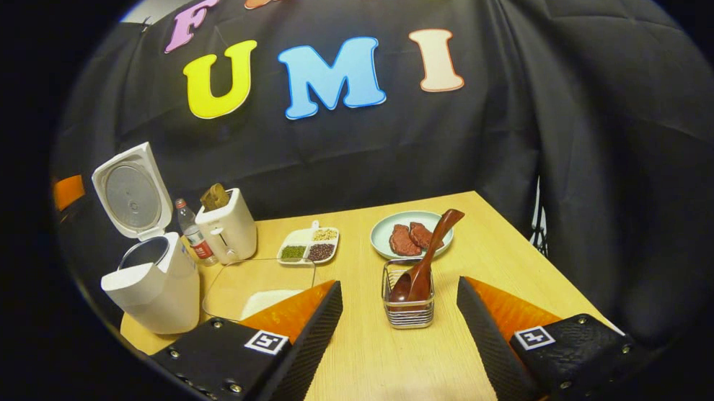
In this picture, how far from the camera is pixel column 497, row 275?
Close to 36.8 cm.
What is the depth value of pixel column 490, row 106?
68.1 cm, roughly.
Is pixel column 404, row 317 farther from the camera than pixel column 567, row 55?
Nope.
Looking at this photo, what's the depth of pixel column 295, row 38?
Close to 61.5 cm.
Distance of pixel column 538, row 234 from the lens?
76.7 cm or so.
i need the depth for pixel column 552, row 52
The camera is 41.7 cm from pixel column 552, row 52.
